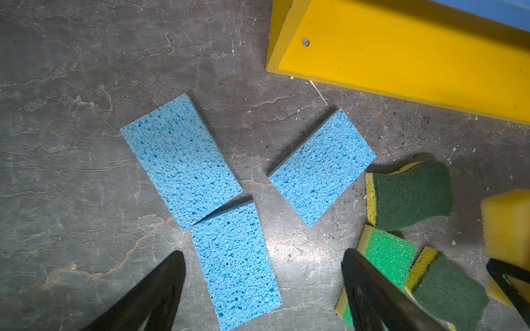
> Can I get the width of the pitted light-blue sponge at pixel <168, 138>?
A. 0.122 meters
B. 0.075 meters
B
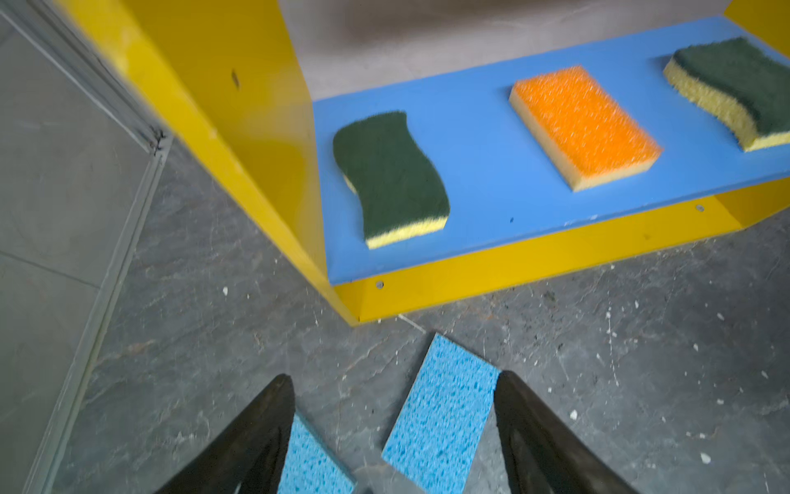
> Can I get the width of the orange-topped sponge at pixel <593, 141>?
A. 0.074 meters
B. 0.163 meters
A
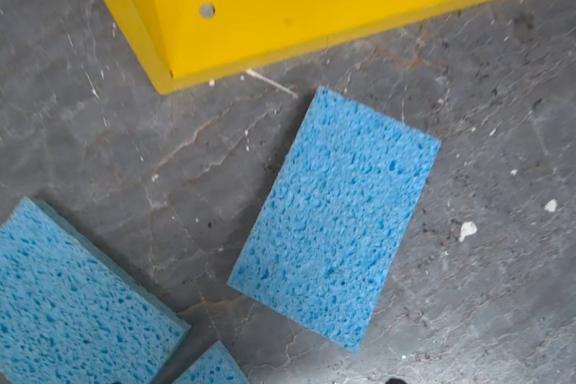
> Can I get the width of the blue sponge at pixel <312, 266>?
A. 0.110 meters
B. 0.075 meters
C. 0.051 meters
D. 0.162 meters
B
